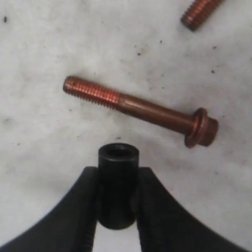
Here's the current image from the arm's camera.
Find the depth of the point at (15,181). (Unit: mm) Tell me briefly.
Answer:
The distance between the lens and the point at (15,181) is 144 mm.
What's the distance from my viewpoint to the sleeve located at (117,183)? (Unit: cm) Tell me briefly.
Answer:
The sleeve located at (117,183) is at a depth of 10.5 cm.
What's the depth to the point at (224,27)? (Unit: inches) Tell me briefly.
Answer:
The point at (224,27) is at a depth of 4.6 in.
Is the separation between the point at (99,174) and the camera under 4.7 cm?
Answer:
no
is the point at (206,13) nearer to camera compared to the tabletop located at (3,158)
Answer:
yes
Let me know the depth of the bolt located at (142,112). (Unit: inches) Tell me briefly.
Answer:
The camera sees the bolt located at (142,112) at a depth of 4.7 in.
